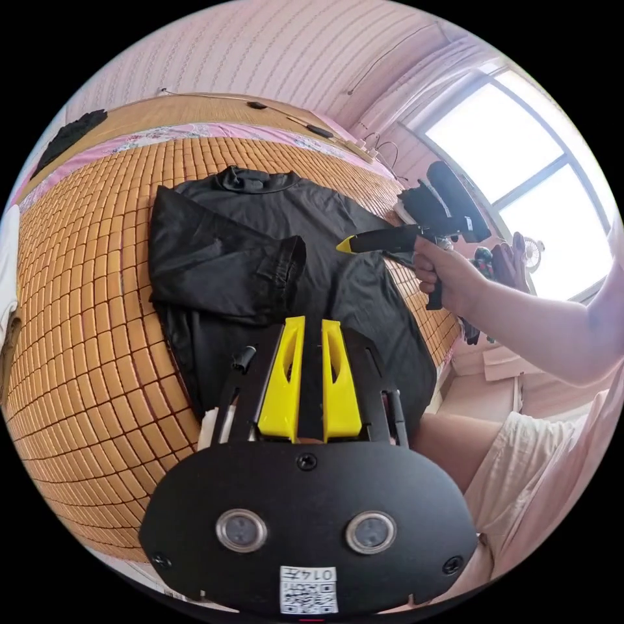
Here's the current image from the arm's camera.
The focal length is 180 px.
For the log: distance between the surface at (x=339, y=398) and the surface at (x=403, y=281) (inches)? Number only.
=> 20.2
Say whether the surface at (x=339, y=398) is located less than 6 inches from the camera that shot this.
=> yes
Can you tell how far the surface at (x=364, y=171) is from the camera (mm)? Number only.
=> 760
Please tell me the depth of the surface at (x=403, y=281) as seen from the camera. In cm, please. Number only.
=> 49.6
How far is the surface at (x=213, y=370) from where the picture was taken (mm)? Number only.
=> 203
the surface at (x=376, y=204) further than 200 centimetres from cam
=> no
